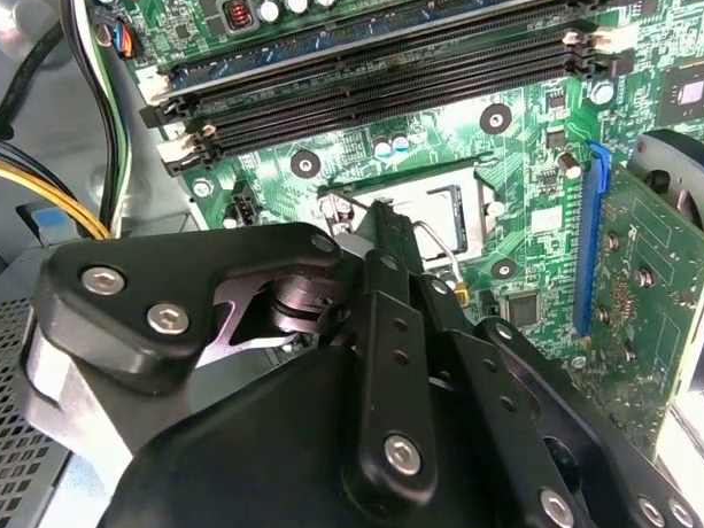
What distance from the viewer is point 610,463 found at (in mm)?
86

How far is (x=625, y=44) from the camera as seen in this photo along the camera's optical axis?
0.463ft

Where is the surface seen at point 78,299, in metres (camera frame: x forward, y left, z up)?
(0.068, 0.041, -0.005)

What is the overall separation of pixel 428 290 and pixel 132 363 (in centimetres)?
7.6

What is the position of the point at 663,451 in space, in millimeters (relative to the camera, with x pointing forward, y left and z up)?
(225, -155, -94)

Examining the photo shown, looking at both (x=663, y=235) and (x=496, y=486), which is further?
(x=663, y=235)

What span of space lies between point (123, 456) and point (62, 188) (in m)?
0.123

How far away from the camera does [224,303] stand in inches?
3.71

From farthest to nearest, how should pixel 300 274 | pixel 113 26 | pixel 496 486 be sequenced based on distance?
pixel 113 26, pixel 300 274, pixel 496 486

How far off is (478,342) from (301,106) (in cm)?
11.0

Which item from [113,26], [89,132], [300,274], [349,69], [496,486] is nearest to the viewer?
[496,486]

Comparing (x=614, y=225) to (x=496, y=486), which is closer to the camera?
(x=496, y=486)

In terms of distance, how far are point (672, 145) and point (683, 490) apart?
16.8cm

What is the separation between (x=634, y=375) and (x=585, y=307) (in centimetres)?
4.3

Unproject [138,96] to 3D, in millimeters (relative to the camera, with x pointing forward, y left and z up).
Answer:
(170, 81, 63)

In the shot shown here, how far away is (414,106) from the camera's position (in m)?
0.166

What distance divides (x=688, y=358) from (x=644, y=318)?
0.067 ft

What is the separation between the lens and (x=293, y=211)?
0.647ft

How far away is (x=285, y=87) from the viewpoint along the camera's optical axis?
0.540 ft

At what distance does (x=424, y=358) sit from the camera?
3.41 inches

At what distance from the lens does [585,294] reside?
0.718ft

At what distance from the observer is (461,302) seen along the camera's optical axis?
226 millimetres

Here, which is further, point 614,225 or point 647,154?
point 614,225
